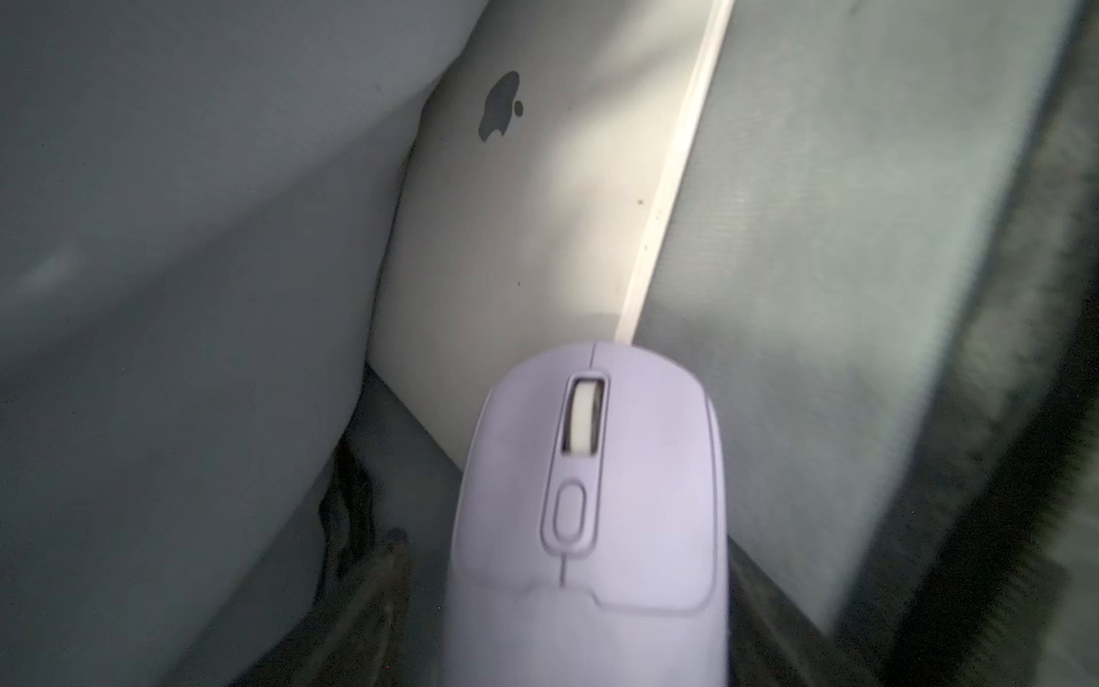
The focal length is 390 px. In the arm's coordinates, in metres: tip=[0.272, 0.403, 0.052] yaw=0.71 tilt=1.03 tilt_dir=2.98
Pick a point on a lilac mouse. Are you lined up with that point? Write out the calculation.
Lilac mouse: pixel (595, 518)
Going straight down, the gripper lands at: (550, 559)
Error right in the picture ≈ 0.025 m
Error up in the picture ≈ 0.013 m
Picture right, in the arm's axes = (cos(yaw), sin(yaw)) = (cos(0.71), sin(0.71)) = (0.758, 0.652)
Picture up, in the arm's axes = (-sin(yaw), cos(yaw)) = (-0.652, 0.758)
Move = error right * picture right + error up * picture up = 0.025 * (0.758, 0.652) + 0.013 * (-0.652, 0.758) = (0.010, 0.026) m
New position = tip + move = (0.272, 0.403) + (0.010, 0.026) = (0.282, 0.429) m
Length of the move = sqrt(0.010^2 + 0.026^2) = 0.028 m
Lined up (within 0.02 m)? 0.028 >= 0.02, so no
